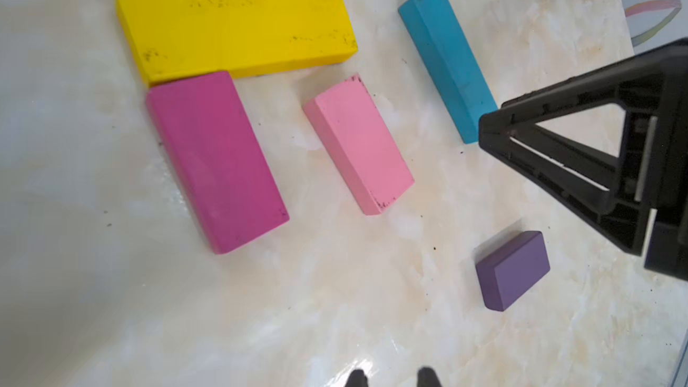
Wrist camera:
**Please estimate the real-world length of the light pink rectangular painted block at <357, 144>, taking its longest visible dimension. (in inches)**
Somewhere around 2.3 inches.

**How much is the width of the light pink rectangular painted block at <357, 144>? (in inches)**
That'd be about 1.2 inches.

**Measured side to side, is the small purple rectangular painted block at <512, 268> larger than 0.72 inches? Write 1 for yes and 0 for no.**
1

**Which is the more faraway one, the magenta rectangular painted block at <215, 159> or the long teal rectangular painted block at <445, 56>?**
That's the long teal rectangular painted block.

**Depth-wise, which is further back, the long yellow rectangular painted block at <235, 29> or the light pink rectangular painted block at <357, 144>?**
The light pink rectangular painted block is the more distant one.

